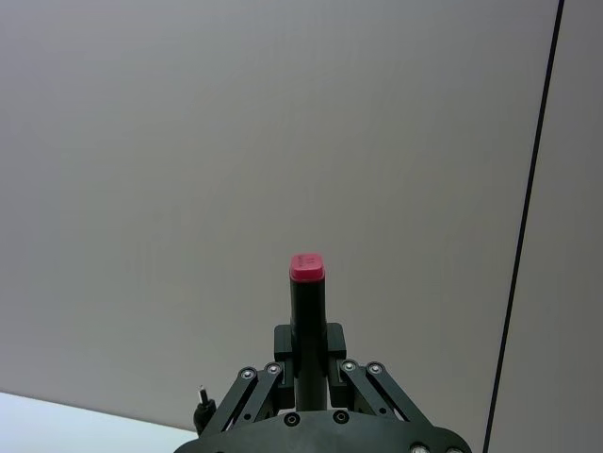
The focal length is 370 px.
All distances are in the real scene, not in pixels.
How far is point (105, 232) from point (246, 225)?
164 mm

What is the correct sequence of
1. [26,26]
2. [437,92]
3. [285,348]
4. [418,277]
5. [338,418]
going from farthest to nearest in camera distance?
1. [26,26]
2. [418,277]
3. [437,92]
4. [285,348]
5. [338,418]

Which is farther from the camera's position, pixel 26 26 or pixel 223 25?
pixel 26 26

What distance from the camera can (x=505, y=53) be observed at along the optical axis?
1.001 feet

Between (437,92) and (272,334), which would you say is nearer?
(437,92)

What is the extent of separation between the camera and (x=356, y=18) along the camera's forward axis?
1.062ft

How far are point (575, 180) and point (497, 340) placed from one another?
6.15 inches

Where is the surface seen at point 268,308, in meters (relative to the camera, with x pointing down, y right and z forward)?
(0.084, -0.032, 0.385)

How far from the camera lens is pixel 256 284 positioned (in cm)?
38.3

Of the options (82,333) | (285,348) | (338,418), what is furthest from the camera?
(82,333)

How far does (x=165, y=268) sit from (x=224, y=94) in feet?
0.630

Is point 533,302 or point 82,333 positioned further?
point 82,333

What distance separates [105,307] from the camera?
42.1 cm

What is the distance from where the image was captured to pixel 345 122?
34.1 cm

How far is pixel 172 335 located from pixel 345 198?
243 millimetres

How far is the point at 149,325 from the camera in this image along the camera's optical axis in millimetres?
415

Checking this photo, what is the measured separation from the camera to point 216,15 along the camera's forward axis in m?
0.346

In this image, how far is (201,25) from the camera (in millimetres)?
351

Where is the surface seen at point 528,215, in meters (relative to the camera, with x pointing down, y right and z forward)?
(-0.010, 0.200, 0.323)

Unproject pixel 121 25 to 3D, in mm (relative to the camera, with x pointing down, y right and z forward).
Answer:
(-199, -177, 364)

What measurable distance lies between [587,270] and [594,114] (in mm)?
131

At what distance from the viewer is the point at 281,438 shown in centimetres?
9.1

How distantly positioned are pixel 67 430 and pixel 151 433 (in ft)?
0.289
